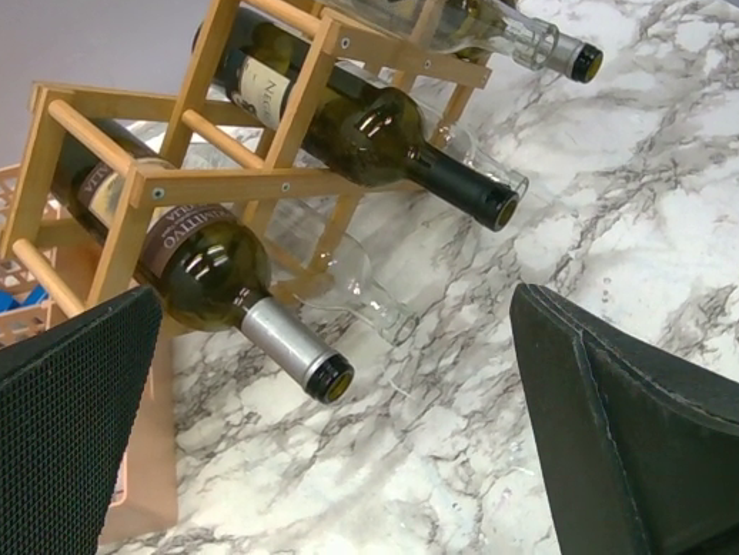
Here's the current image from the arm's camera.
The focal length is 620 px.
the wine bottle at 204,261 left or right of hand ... left
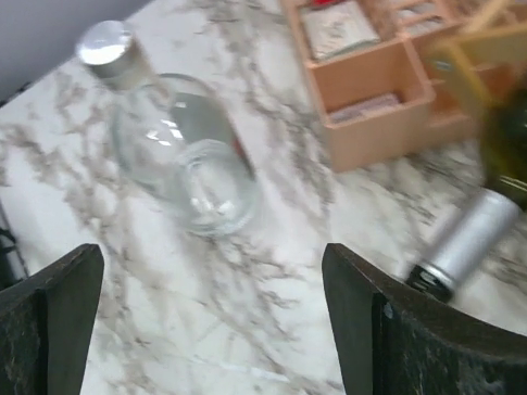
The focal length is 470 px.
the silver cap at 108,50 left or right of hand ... left
